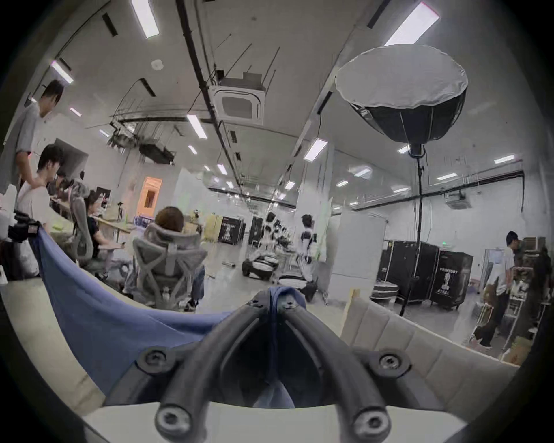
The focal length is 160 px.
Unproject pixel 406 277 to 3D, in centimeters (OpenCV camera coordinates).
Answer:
(294.3, 127.5, 284.8)

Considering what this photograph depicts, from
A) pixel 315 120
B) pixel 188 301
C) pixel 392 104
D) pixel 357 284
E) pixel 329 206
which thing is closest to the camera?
pixel 392 104

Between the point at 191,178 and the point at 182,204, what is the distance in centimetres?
133.2

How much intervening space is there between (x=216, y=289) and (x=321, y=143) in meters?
3.826

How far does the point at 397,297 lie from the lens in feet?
9.514

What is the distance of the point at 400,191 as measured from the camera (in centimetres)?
626.5

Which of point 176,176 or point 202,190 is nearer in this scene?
point 176,176

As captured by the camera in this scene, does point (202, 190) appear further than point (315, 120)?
Yes

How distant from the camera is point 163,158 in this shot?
5.548m

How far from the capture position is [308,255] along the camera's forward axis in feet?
9.664

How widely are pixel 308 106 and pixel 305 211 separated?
11.883 ft

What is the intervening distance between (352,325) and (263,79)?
5.268m

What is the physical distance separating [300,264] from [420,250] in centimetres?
279.7

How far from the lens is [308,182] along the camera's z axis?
6066 millimetres

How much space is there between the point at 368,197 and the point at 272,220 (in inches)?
257.70

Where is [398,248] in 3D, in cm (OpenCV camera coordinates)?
(305.2, 67.4, 337.2)

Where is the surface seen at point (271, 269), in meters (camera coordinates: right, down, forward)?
(-0.130, 1.075, 3.609)

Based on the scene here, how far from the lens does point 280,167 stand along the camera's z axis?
26.752 feet

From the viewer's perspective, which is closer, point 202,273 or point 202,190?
point 202,273

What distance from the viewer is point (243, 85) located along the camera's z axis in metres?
2.161

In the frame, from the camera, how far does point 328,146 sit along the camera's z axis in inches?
239.10

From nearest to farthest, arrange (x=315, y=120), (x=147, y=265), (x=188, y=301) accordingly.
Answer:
1. (x=147, y=265)
2. (x=188, y=301)
3. (x=315, y=120)

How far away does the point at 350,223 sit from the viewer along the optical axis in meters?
2.877
